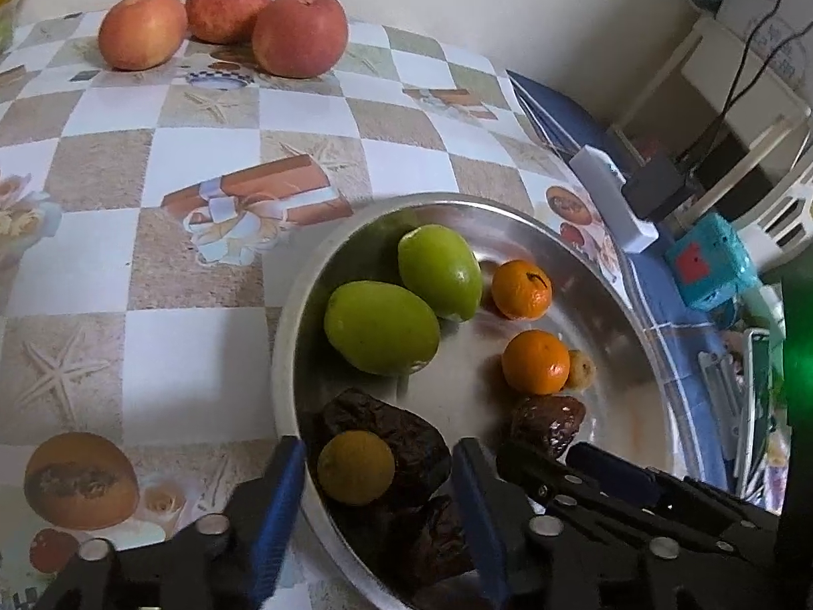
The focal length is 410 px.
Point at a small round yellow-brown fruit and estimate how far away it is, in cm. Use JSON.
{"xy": [354, 469], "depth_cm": 12.9}
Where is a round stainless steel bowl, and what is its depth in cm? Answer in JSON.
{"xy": [462, 394], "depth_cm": 20.2}
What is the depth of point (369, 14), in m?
0.36
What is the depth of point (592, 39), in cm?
39.7
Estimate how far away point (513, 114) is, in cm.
37.3
